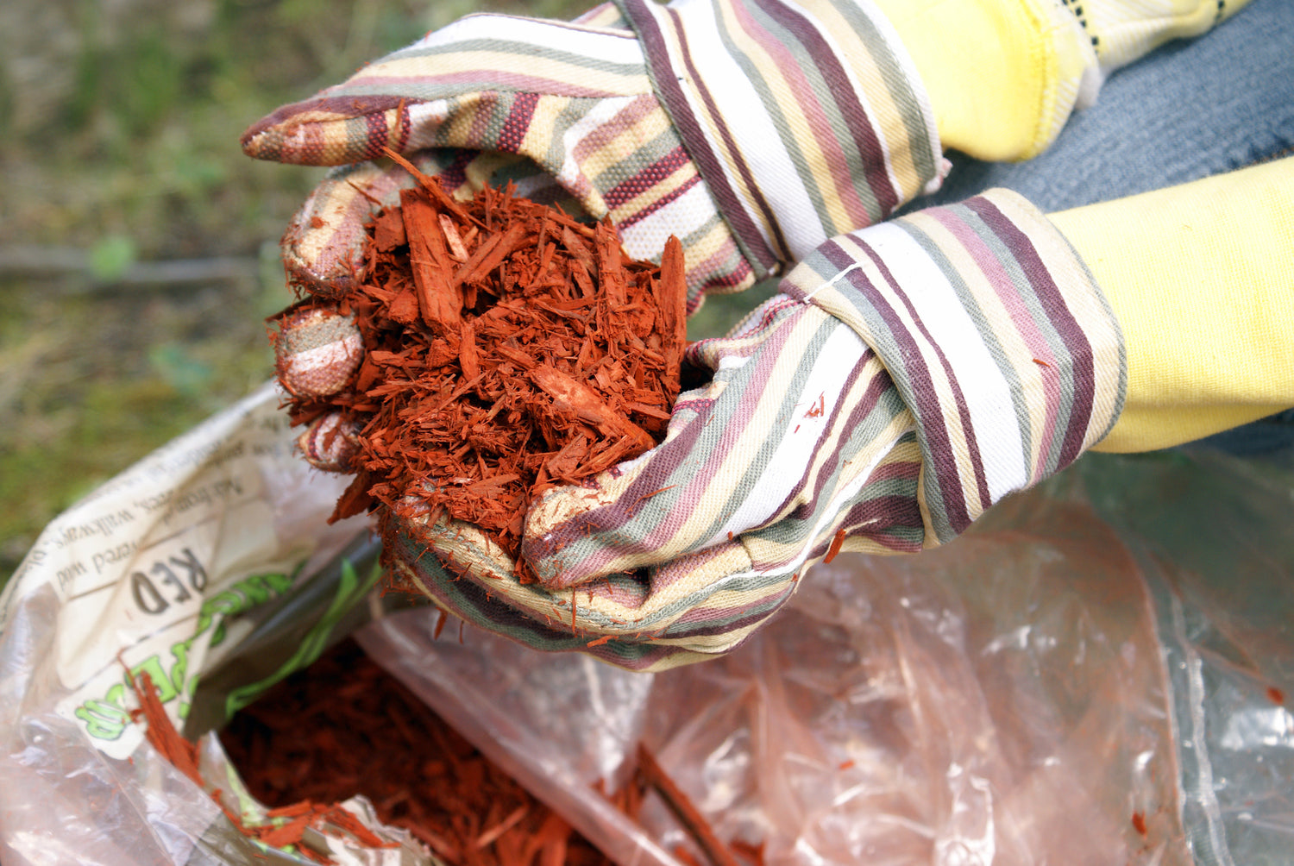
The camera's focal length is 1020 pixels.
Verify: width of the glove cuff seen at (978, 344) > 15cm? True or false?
false
